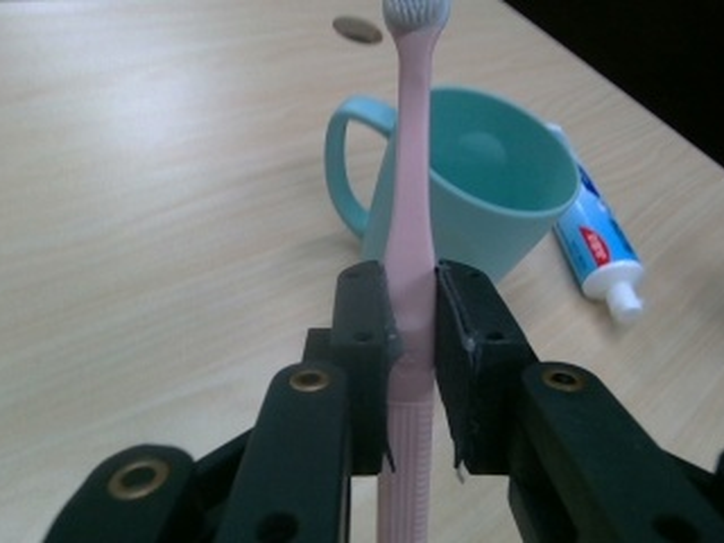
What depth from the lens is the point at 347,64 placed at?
41.6 cm

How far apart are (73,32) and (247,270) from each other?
0.235 m

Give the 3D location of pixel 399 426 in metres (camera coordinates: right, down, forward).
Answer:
(0.007, 0.031, 0.096)

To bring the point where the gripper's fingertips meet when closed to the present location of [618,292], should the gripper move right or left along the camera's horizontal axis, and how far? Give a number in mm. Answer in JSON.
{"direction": "right", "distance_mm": 145}

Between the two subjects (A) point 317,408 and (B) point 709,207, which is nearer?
(A) point 317,408

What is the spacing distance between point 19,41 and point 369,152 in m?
0.246

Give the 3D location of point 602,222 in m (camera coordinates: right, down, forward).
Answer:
(0.158, -0.032, 0.320)

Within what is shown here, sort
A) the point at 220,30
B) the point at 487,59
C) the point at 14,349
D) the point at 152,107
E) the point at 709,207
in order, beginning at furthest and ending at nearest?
the point at 487,59 → the point at 709,207 → the point at 220,30 → the point at 152,107 → the point at 14,349

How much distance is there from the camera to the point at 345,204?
264 mm

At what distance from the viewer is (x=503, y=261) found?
0.706 feet

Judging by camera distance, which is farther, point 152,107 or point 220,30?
point 220,30

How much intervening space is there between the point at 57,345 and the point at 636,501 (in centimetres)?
23.1

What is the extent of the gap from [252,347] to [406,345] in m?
0.156

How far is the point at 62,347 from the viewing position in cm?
21.4

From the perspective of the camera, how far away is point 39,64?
0.315 metres

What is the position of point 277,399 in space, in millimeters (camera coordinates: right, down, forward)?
(-12, 17, 67)

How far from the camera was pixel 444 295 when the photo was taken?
94 mm

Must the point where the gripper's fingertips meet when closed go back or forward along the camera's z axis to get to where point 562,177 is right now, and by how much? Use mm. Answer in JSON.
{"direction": "forward", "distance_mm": 118}

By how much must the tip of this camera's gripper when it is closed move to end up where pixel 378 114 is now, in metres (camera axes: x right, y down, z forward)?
(-0.002, -0.079, 0.112)

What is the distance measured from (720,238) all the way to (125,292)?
451 mm

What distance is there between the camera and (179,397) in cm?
21.5

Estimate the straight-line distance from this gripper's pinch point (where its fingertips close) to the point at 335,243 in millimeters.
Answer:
184

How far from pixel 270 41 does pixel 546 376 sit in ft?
1.331

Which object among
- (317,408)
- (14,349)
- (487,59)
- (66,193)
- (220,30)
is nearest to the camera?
(317,408)

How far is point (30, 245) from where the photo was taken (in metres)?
0.239

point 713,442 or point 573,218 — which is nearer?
point 713,442

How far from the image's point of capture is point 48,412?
0.648ft
